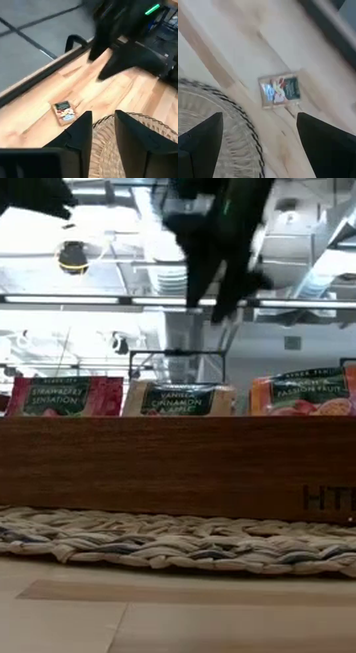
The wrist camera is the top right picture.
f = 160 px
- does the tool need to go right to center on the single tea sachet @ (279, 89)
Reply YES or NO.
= YES.
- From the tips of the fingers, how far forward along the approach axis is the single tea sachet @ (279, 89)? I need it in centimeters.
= 20.4
